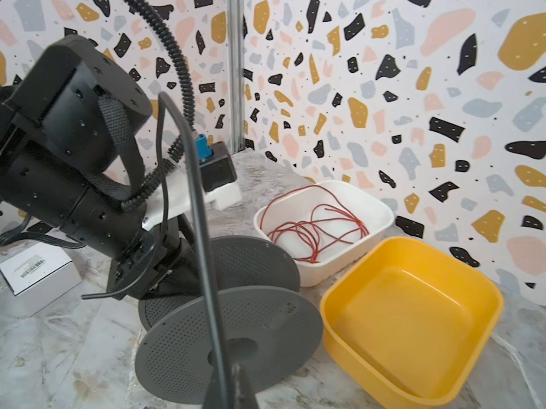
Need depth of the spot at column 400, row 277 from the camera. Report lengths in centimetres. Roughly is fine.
53 centimetres
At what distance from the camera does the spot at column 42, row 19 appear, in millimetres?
489 millimetres
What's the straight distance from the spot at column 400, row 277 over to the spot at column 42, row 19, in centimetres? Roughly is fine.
77 centimetres
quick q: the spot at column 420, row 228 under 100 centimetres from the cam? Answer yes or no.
yes
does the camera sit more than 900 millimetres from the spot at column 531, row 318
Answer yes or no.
no
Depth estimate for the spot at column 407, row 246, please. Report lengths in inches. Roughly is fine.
21 inches
